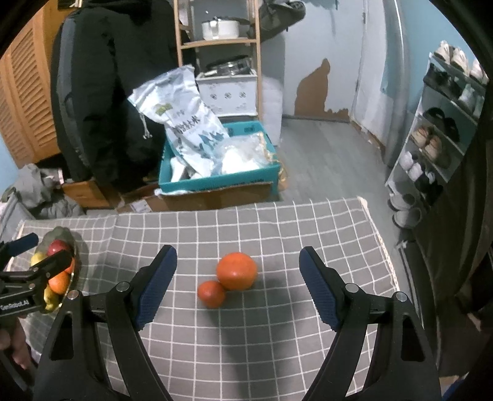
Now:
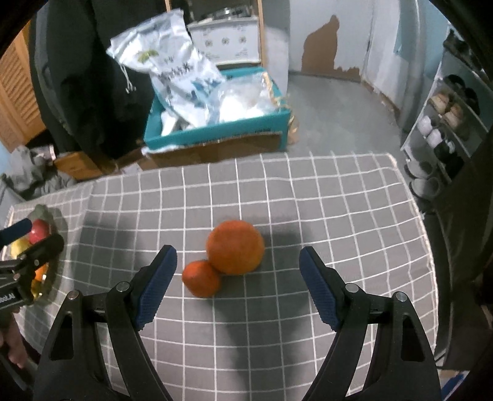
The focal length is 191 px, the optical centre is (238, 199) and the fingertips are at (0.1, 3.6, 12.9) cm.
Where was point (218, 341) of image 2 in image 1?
[223, 343]
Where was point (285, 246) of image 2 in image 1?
[273, 272]
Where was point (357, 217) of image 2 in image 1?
[329, 250]
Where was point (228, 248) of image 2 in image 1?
[232, 271]
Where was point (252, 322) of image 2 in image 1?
[249, 327]
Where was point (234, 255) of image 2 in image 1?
[236, 275]
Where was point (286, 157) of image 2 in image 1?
[274, 206]
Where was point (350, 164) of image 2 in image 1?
[325, 209]
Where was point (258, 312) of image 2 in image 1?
[253, 320]
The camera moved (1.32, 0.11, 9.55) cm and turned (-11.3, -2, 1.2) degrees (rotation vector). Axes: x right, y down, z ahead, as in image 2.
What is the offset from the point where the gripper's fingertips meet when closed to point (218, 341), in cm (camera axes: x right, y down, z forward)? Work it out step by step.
Match in image 1: (223, 343)
Lens distortion: too large to triangulate
Depth by eye ≈ 18.6 cm
Right of the camera ≈ -2.4 cm
Down from the camera ≈ 17.3 cm
Offset = (right, down, depth) - fingertips = (-2.4, 17.3, 18.6) - (0.1, 3.6, 12.9) = (-2.5, 13.7, 5.7) cm
Would closing now pinch that exact spot? no
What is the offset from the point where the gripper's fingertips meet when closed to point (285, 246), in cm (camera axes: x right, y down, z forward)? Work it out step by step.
Match in image 1: (273, 272)
Lens distortion: too large to triangulate
Depth by eye ≈ 24.2 cm
Right of the camera ≈ 6.3 cm
Down from the camera ≈ 6.2 cm
Offset = (right, down, depth) - fingertips = (6.3, 6.2, 24.2) - (0.1, 3.6, 12.9) = (6.2, 2.6, 11.3) cm
Would closing now pinch that exact spot? no
